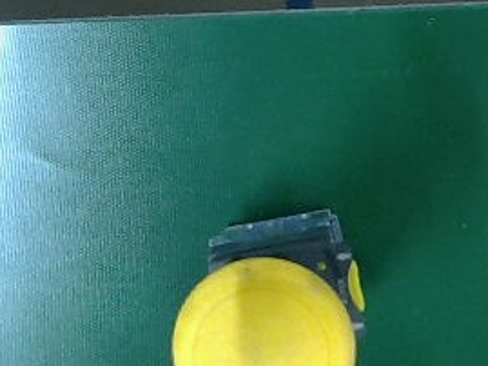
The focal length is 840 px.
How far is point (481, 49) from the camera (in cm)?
24.0
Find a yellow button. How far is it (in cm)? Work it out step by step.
Location: (262, 343)
Edge pixels: (173, 348), (354, 348)
Apparent size = 354 - 173 = 181 px
True size ≈ 4.4 cm
Distance from the camera = focal length * true size / apparent size = 840 * 4.4 / 181 = 20.4 cm
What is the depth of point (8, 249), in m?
0.249
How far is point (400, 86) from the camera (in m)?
0.242
